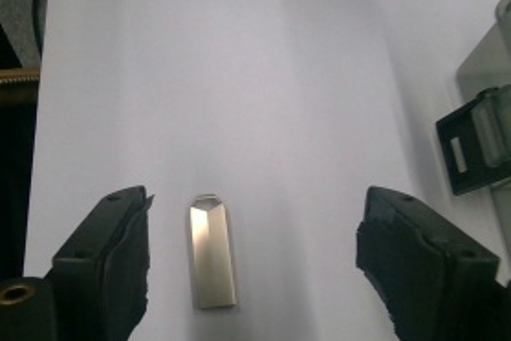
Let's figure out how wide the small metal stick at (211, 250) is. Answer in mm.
12 mm
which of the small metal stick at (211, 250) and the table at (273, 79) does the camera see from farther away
the table
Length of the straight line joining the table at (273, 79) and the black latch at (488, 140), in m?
0.08 m
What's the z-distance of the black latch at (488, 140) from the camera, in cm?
12 cm
